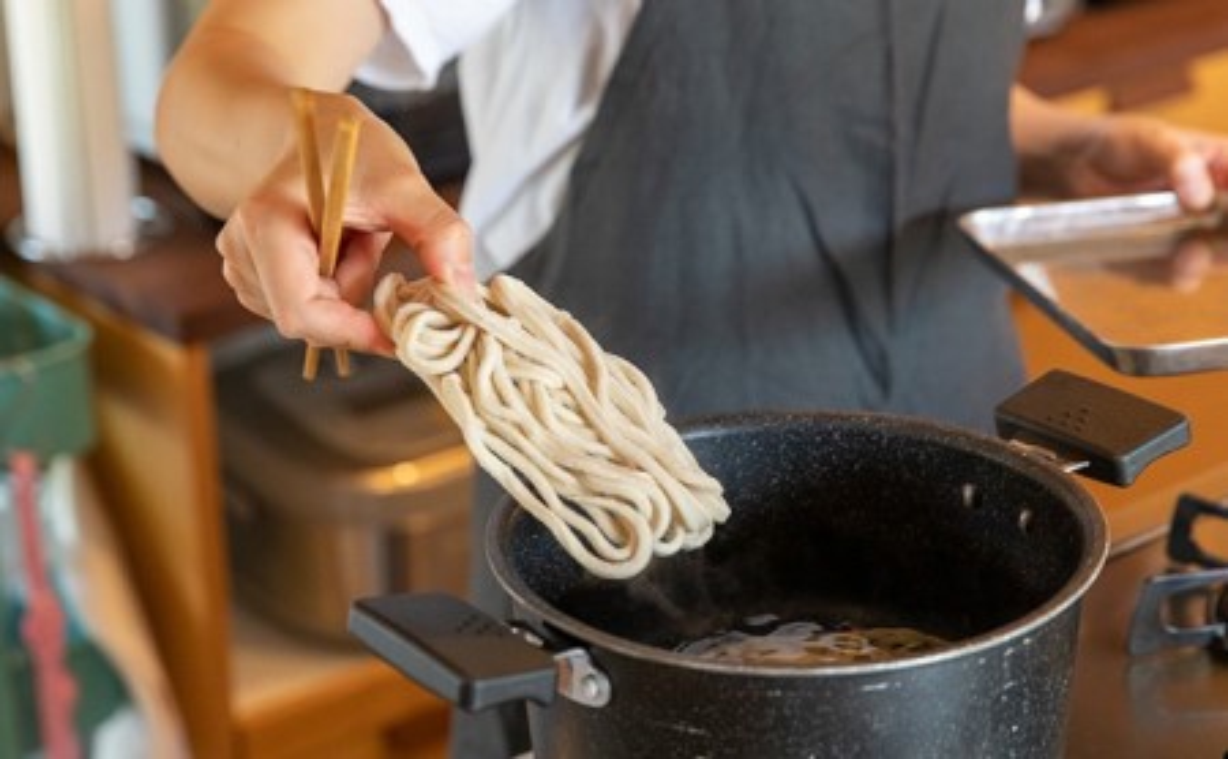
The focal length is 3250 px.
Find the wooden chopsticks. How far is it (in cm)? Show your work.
Pixel: (323, 200)
Endpoints: (309, 91), (339, 375)
Size in the image = sqrt((339 - 309)^2 + (375 - 91)^2) = 286 px
Actual size: about 11.0 cm
Depth = focal length * actual size / size in the image = 3250 * 11.0 / 286 = 125.0 cm
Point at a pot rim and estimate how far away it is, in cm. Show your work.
Pixel: (836, 670)
Endpoints: (503, 588), (1103, 522)
Size in the image = sqrt((1103 - 503)^2 + (588 - 522)^2) = 604 px
Actual size: about 22.6 cm
Depth = focal length * actual size / size in the image = 3250 * 22.6 / 604 = 121.6 cm
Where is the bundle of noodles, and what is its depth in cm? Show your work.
Pixel: (555, 421)
Endpoints: (391, 274), (694, 547)
Size in the image = sqrt((694 - 391)^2 + (547 - 274)^2) = 408 px
Actual size: about 15.9 cm
Depth = focal length * actual size / size in the image = 3250 * 15.9 / 408 = 126.7 cm
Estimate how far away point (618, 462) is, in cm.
127.9
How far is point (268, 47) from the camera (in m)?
1.48
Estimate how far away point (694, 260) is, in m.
1.75
